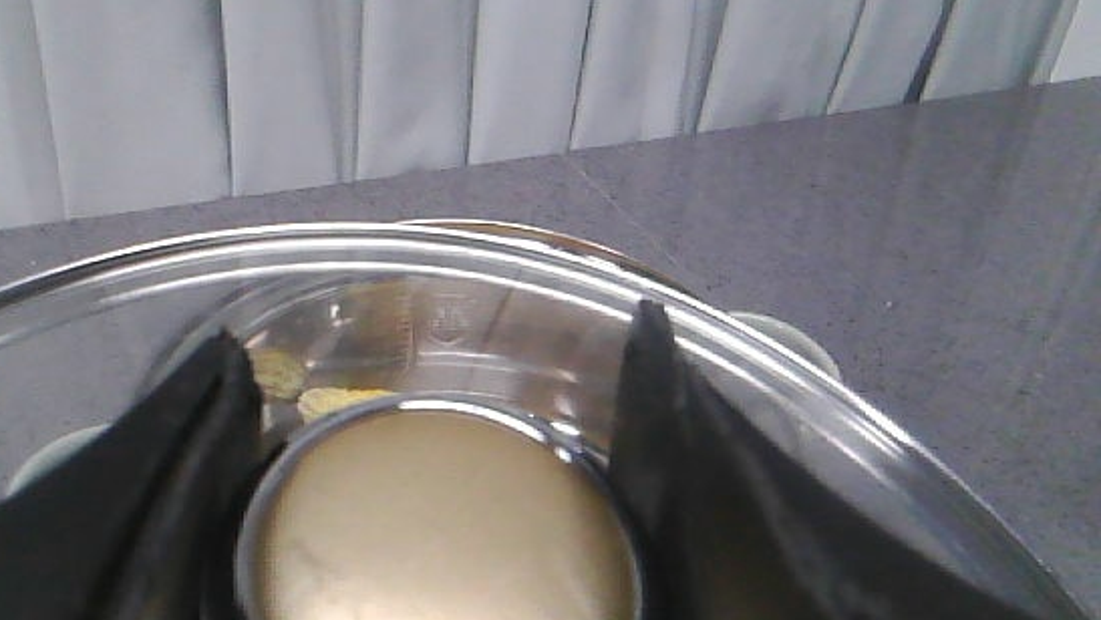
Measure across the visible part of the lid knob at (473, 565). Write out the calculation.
Actual size ≈ 3.6 cm
Edges: (250, 565), (635, 565)
Size in pixels = 635 - 250 = 385 px
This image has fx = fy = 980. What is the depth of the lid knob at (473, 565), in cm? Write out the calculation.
Depth = focal length · actual size / size in pixels = 980 · 3.6 / 385 = 9.2 cm
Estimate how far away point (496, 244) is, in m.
0.203
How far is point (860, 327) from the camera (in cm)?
62.9
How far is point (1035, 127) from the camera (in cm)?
92.1
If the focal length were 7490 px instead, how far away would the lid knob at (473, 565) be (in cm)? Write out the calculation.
Depth = focal length · actual size / size in pixels = 7490 · 3.6 / 385 = 70.0 cm
